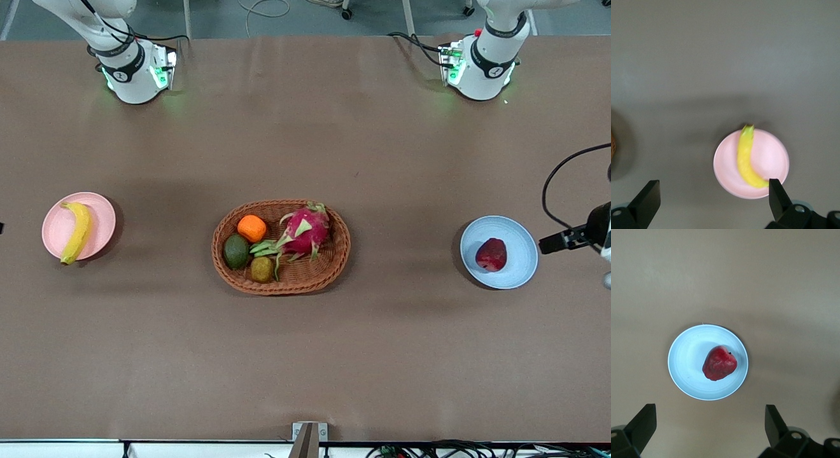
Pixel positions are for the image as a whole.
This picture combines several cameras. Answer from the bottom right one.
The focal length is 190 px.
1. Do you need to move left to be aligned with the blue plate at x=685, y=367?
yep
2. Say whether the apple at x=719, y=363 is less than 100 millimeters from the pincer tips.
nope
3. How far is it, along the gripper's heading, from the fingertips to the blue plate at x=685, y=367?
approx. 317 millimeters
